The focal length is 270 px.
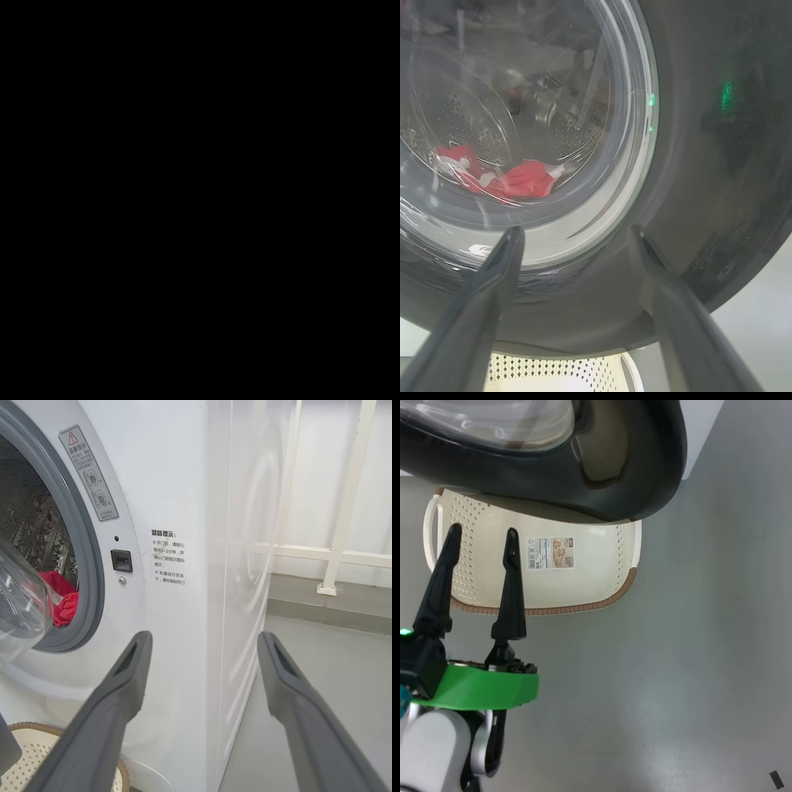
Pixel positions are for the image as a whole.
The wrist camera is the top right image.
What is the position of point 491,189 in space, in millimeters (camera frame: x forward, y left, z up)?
(372, 150, 9)

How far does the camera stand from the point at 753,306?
0.722 metres

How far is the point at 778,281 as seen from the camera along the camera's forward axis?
0.827 m

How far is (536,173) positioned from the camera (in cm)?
37.8

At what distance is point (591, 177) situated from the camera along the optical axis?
0.346 metres

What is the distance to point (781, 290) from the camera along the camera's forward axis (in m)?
0.792

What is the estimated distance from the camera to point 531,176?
0.378m

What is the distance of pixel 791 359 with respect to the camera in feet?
1.945

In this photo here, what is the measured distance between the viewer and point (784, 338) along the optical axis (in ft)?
2.112

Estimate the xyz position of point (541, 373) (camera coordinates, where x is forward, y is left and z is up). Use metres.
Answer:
(0.461, 0.095, -0.312)
